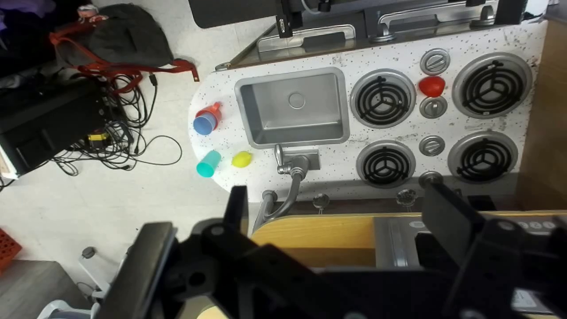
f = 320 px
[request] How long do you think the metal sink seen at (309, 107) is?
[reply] 24.9 cm
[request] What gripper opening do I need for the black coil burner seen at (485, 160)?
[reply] 10.6 cm
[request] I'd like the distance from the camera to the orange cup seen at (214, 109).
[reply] 75.8 cm
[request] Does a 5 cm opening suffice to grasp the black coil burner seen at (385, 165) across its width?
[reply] no
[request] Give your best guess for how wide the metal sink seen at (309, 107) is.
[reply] 17.5 cm
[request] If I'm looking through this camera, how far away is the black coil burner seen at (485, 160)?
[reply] 71.2 cm
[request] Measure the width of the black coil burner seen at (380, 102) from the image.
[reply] 11.1 cm
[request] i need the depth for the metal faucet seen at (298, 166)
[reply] 75.7 cm
